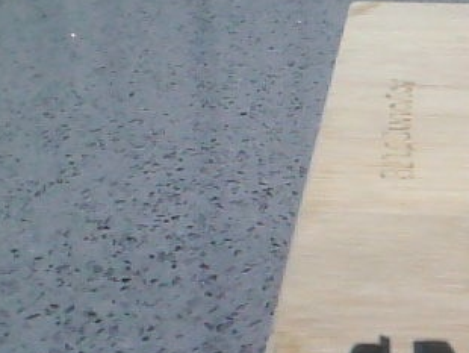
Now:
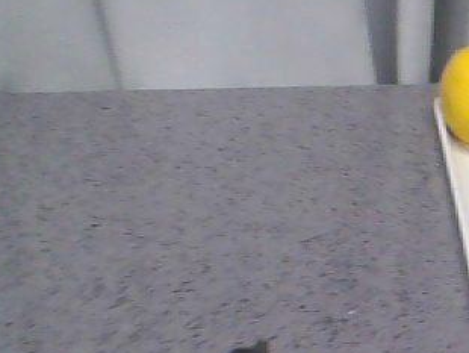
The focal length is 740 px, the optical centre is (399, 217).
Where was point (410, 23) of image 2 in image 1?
out of view
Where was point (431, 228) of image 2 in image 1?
out of view
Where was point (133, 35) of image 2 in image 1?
out of view
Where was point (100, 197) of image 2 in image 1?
out of view
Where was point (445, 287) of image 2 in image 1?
out of view
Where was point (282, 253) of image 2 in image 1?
out of view
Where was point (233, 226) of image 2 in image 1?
out of view
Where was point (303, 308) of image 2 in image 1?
out of view
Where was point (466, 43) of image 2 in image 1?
out of view
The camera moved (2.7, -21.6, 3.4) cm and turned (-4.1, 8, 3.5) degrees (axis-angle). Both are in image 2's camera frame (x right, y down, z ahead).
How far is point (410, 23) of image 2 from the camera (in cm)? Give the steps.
In image 1: out of view, so can't triangulate
Depth by eye ~ 56.1 cm
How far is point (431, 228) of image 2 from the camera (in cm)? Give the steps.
In image 1: out of view, so can't triangulate
Depth by eye ~ 43.9 cm
